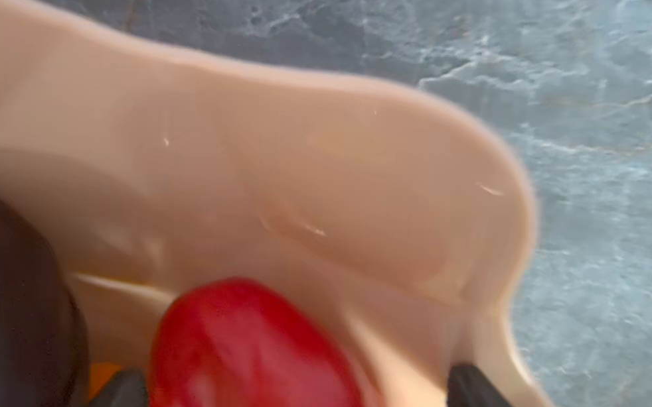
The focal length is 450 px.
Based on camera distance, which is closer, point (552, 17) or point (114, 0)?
point (114, 0)

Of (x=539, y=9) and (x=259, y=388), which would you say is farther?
(x=539, y=9)

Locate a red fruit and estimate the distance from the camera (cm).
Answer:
(264, 405), 9.3 cm

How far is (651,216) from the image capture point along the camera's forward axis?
163mm

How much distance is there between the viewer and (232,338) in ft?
0.317

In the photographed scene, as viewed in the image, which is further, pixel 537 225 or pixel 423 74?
pixel 537 225

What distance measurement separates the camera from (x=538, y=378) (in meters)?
0.174

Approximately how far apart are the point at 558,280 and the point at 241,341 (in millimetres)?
115

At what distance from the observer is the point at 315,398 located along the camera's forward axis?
3.81 inches

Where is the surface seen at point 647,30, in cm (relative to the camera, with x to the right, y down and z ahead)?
(9.7, -5.0, 14.0)

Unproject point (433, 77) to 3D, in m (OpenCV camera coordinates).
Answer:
(0.031, -0.035, 0.129)

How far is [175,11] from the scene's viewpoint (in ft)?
0.350

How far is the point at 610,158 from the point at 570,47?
0.038 metres

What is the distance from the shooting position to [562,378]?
17.6 cm

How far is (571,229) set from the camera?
0.514 feet

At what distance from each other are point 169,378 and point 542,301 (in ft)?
0.409

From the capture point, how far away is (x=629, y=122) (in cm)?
14.9

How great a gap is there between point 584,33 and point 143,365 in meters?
0.157
